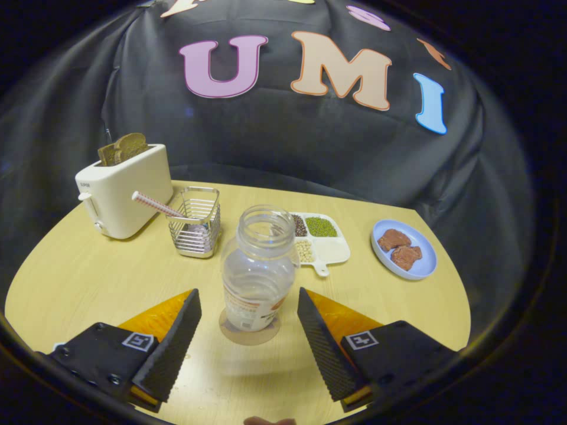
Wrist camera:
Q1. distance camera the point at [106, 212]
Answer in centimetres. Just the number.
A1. 24.6

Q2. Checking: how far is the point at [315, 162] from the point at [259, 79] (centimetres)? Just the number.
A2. 37.3

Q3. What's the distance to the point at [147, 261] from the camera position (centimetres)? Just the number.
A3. 27.0

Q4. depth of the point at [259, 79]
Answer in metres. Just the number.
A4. 0.478

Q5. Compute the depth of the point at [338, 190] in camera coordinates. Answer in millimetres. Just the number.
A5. 697

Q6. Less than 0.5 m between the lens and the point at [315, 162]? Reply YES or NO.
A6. NO

